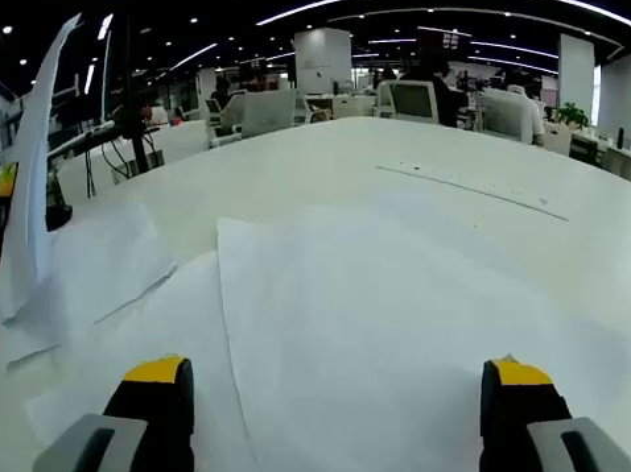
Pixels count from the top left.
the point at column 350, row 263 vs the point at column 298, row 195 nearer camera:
The point at column 350, row 263.
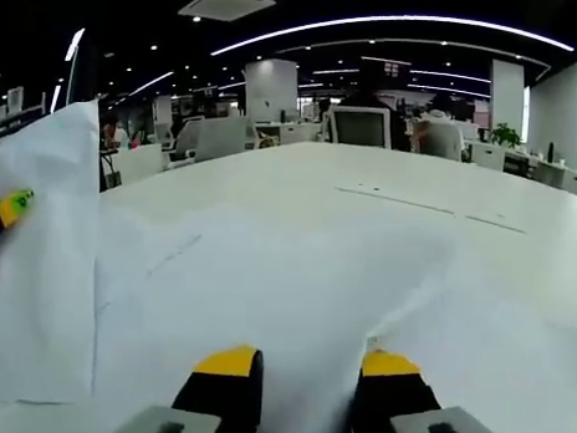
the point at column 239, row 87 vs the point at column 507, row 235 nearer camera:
The point at column 507, row 235.
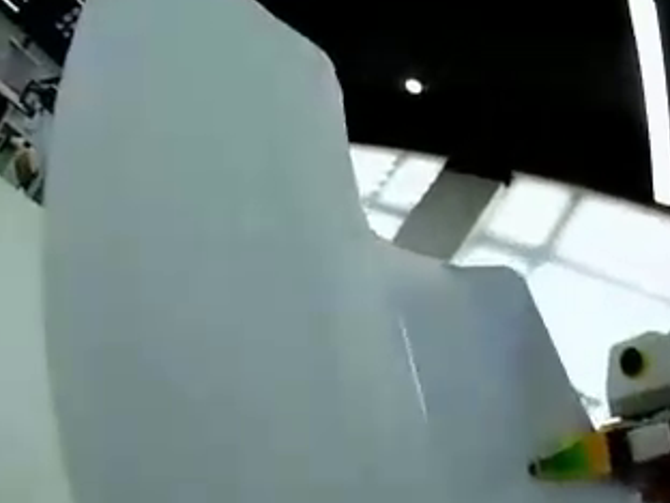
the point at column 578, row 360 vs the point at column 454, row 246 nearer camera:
The point at column 578, row 360.
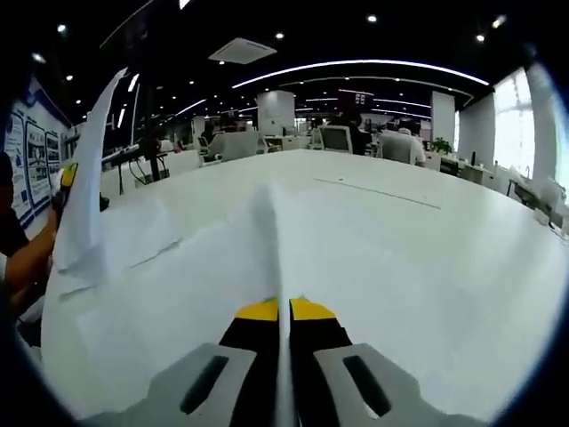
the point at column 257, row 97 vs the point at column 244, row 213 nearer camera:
The point at column 244, row 213.
